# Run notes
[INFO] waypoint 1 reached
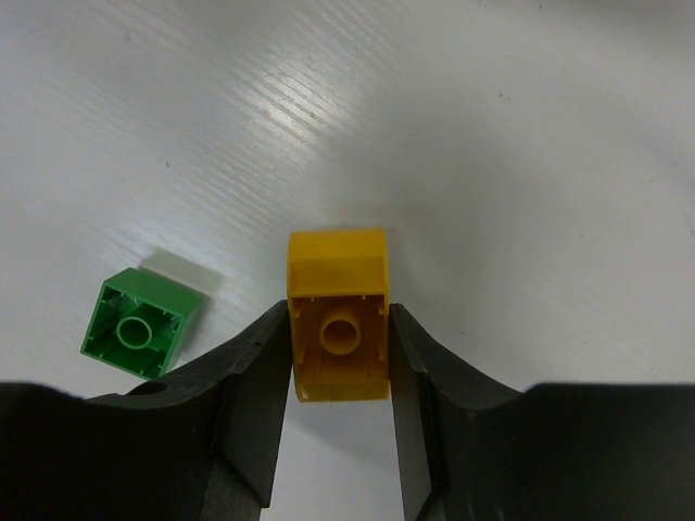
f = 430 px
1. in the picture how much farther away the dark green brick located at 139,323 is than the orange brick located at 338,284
30 mm
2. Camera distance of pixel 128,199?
164 mm
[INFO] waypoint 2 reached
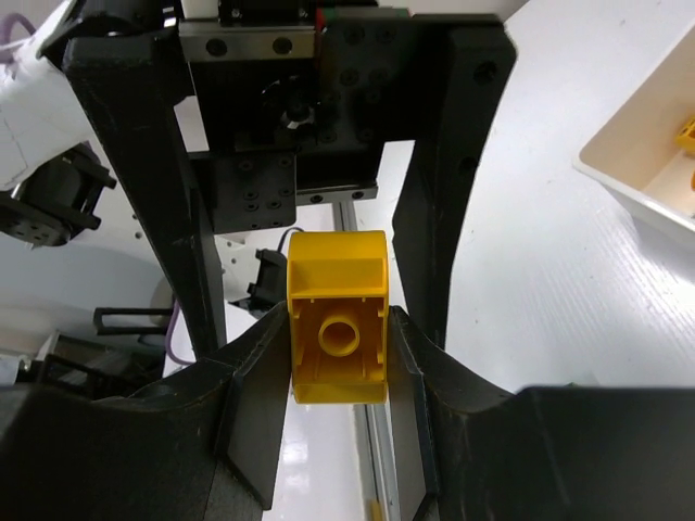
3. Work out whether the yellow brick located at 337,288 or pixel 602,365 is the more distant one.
pixel 602,365
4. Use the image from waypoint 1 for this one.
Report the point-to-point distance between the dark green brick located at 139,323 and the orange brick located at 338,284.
85 mm
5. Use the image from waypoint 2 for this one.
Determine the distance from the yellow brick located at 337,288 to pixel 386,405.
397 mm
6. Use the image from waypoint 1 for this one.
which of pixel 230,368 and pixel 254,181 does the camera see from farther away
pixel 254,181
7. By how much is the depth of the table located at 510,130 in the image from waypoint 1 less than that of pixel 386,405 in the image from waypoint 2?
336 mm
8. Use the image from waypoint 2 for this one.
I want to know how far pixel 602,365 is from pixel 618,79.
296 mm
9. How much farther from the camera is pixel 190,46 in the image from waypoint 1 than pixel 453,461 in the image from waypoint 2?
95 mm
